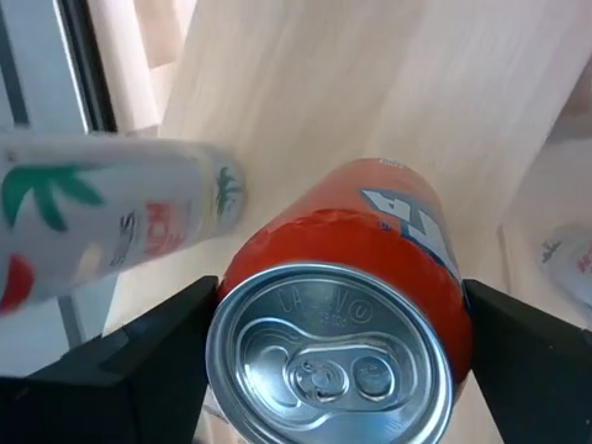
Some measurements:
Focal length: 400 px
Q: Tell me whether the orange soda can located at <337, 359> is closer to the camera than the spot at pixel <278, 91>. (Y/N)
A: Y
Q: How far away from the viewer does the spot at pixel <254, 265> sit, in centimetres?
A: Approximately 8.6 centimetres.
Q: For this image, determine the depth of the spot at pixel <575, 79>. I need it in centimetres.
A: Roughly 17.7 centimetres from the viewpoint.
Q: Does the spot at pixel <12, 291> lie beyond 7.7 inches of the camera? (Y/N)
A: N
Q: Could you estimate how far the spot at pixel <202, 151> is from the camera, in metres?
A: Looks like 0.195 metres.
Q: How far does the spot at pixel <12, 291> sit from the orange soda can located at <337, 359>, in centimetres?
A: Just about 8.5 centimetres.
